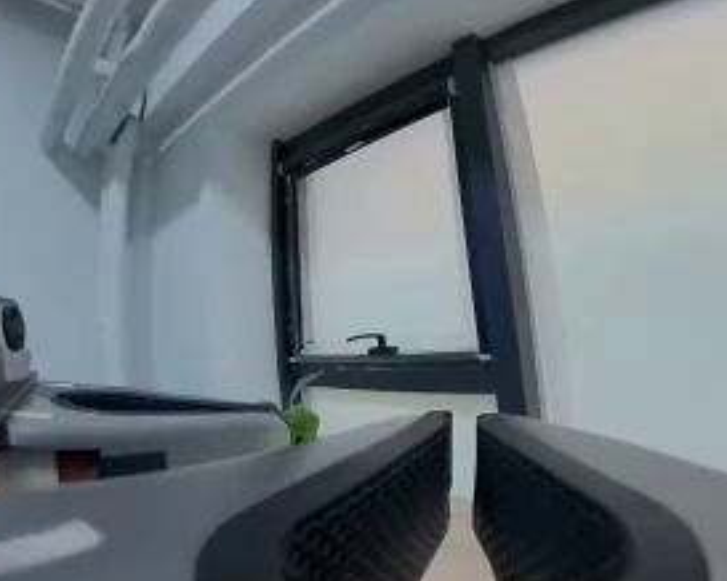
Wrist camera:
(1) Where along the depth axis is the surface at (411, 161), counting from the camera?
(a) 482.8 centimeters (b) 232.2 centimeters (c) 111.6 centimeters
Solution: (c)
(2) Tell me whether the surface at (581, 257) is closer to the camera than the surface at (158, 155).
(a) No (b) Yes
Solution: (b)
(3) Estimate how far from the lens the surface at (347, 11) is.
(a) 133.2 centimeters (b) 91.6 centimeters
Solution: (b)
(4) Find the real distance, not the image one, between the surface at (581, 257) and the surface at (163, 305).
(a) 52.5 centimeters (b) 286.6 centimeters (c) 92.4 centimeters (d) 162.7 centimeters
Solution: (d)
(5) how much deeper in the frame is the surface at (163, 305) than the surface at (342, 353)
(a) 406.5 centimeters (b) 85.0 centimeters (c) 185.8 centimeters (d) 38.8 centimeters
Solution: (d)
